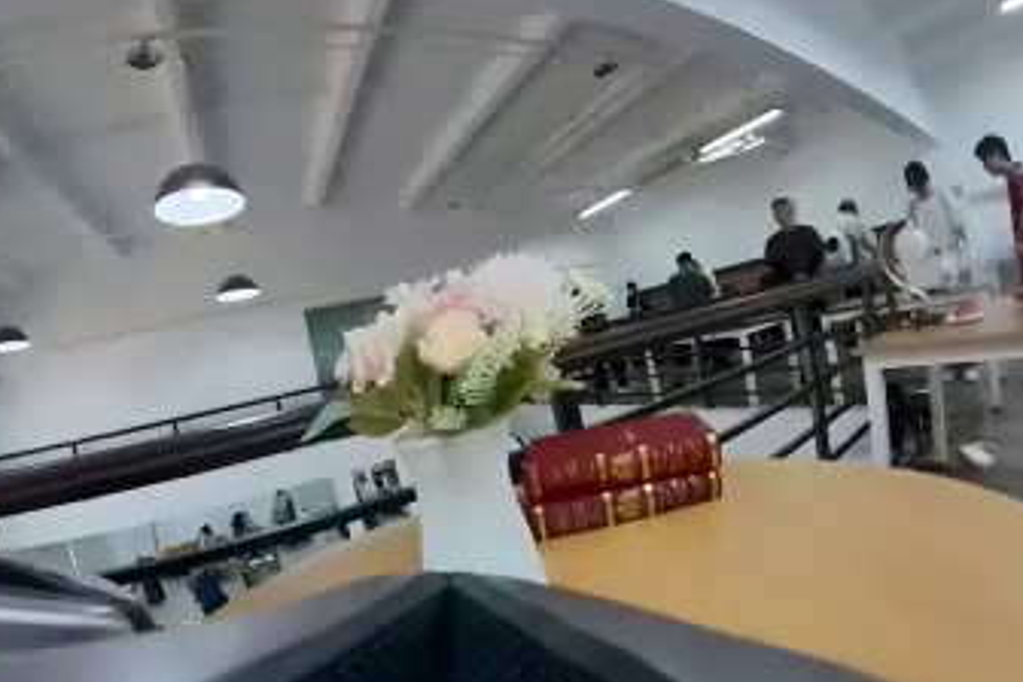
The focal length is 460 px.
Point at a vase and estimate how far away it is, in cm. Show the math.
Pixel: (470, 506)
Opposite edges: (423, 524), (517, 500)
Span in the image = √((517 − 423)² + (524 − 500)²) = 97 px
True span ≈ 5.7 cm
Depth = focal length × true span / span in the image = 460 × 5.7 / 97 = 27.0 cm
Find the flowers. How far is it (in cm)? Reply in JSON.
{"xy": [464, 339], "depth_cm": 22.8}
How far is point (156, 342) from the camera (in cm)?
523.7
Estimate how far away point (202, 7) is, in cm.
219.5
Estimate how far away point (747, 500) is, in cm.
51.0
